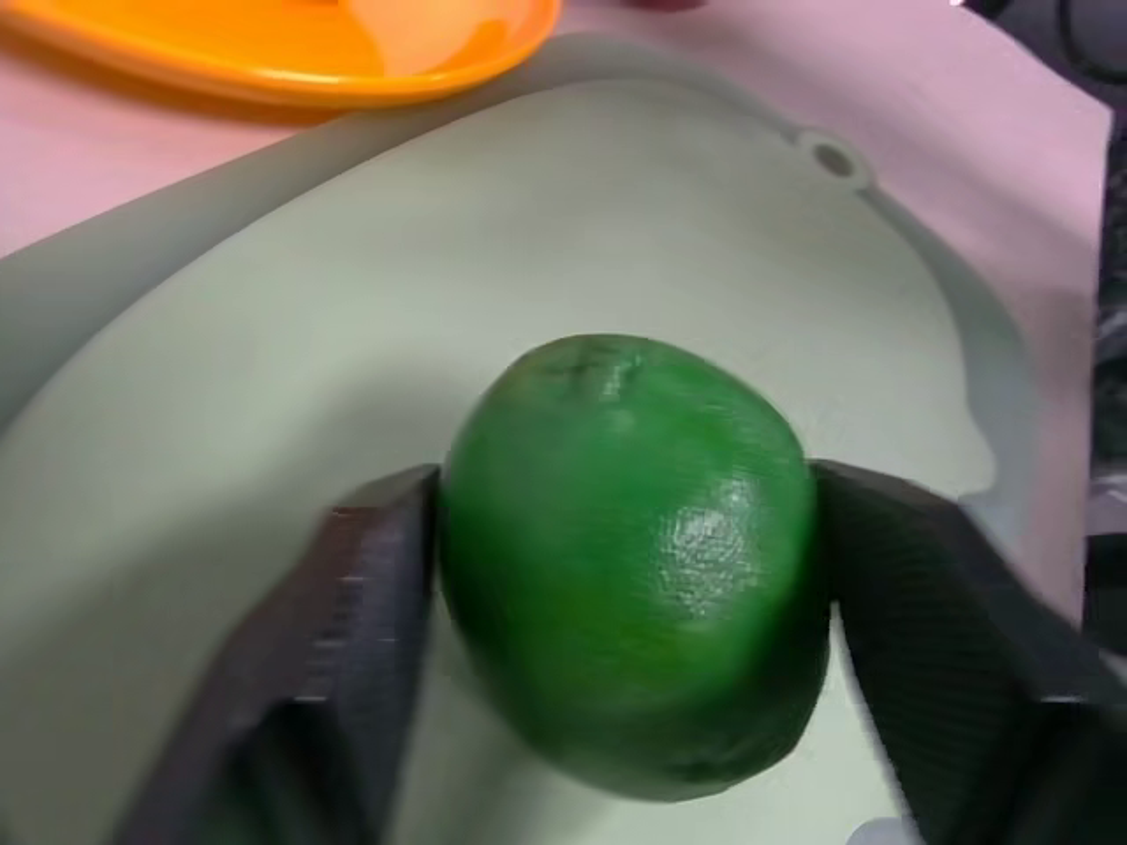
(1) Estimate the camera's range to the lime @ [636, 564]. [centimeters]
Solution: 7.7 cm
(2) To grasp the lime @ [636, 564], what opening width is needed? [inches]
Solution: 2.0 in
